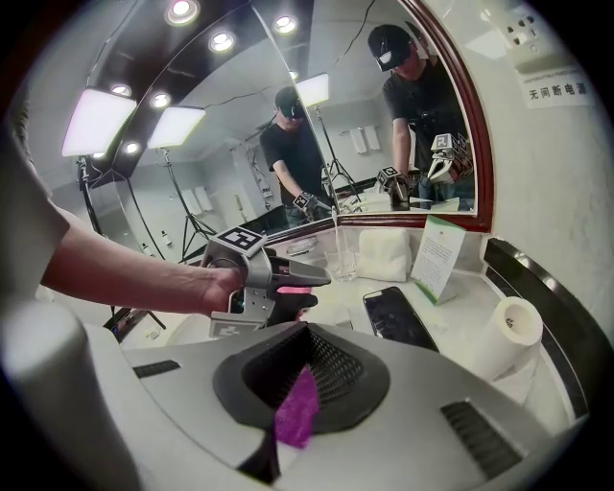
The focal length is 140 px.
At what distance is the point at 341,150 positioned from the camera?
180.8 cm

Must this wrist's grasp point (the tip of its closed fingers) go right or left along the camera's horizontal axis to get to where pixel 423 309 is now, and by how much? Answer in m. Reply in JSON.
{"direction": "right", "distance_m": 0.219}

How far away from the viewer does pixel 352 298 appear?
31.0 centimetres

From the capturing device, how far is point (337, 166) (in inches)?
52.22

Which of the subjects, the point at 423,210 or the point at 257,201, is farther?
the point at 257,201

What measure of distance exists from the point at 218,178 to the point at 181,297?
2.364 metres

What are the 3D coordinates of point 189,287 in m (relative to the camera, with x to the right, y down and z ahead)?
(-0.138, 0.044, 0.136)

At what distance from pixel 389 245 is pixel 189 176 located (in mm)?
2429

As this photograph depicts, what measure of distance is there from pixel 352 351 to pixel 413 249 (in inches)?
12.61

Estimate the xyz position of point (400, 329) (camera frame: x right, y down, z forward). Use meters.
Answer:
(0.150, 0.132, 0.195)

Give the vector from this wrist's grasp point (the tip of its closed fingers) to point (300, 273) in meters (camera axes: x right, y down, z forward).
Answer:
(-0.005, -0.017, 0.098)

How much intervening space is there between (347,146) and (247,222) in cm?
188.2

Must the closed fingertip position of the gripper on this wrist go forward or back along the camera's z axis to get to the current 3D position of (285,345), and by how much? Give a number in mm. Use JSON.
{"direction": "back", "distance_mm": 22}

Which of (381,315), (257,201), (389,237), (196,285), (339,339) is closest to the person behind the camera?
(339,339)

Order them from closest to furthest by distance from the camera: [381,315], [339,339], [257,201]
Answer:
[339,339] < [381,315] < [257,201]

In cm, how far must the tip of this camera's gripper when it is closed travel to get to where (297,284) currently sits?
9.6

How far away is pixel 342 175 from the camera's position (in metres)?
1.340

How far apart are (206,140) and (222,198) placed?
0.871 metres

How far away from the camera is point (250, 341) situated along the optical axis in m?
0.078

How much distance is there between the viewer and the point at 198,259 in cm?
67.2

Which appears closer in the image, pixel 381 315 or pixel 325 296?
pixel 381 315

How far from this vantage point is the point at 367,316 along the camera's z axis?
253mm

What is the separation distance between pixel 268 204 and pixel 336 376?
2.659m

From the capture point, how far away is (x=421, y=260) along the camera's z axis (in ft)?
0.823

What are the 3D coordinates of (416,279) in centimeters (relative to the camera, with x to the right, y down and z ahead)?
(23.1, 6.6, 26.5)

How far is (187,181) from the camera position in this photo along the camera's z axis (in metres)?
1.510

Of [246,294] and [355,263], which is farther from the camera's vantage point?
[355,263]
